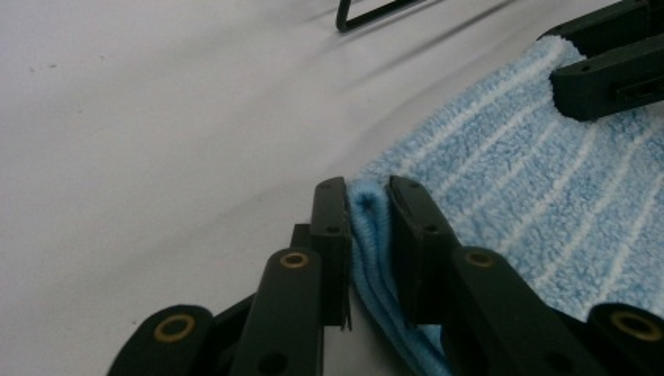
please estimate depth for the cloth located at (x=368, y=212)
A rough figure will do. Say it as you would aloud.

Nine centimetres

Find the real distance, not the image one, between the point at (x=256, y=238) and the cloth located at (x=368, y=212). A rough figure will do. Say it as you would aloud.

Four centimetres

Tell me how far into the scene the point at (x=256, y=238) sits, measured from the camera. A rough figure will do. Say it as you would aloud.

Eleven centimetres

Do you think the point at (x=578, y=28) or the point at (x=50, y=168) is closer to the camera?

The point at (x=50, y=168)

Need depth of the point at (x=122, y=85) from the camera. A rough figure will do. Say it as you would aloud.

Twelve centimetres

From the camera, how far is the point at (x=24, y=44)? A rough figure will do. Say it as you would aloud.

Twelve centimetres

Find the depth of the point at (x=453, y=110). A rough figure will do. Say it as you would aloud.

Twelve centimetres

